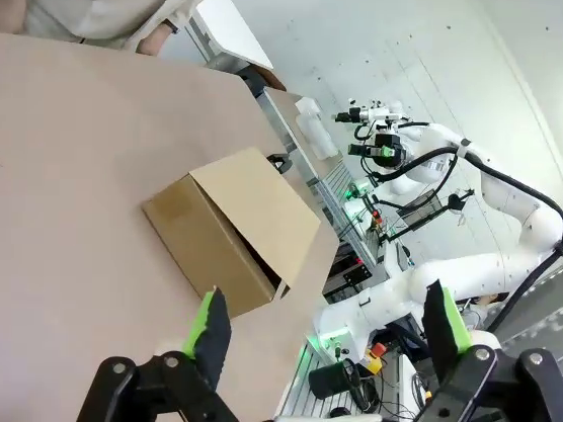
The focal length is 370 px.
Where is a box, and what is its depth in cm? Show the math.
Pixel: (232, 222)
Edges: (198, 169), (278, 285)
Apparent size = √((278 − 198)² + (285 − 169)²) = 141 px
Actual size ≈ 17.1 cm
Depth = focal length × actual size ÷ apparent size = 370 × 17.1 ÷ 141 = 44.9 cm
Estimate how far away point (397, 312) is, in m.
0.90
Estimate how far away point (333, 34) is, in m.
3.17
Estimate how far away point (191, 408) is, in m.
0.09
